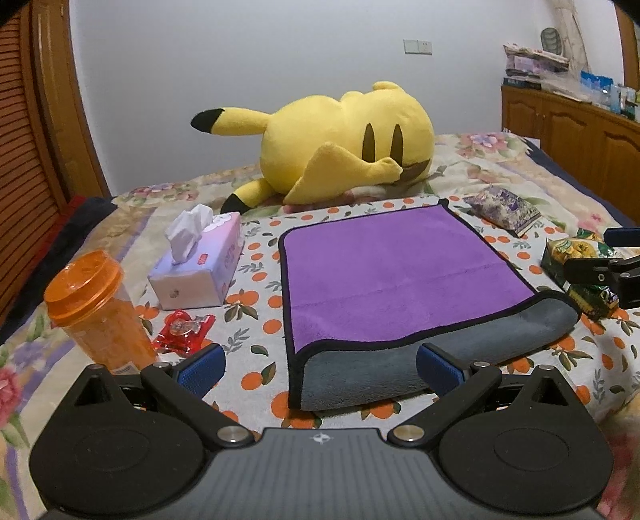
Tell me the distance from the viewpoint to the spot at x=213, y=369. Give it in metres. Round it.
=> roughly 0.12 metres
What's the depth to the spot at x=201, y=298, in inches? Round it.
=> roughly 13 inches
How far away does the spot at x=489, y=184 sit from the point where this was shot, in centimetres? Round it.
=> roughly 61 centimetres
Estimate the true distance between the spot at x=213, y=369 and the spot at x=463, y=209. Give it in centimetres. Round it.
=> roughly 50 centimetres
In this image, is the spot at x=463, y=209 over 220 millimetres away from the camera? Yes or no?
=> yes
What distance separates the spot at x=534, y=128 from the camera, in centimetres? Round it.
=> roughly 124 centimetres
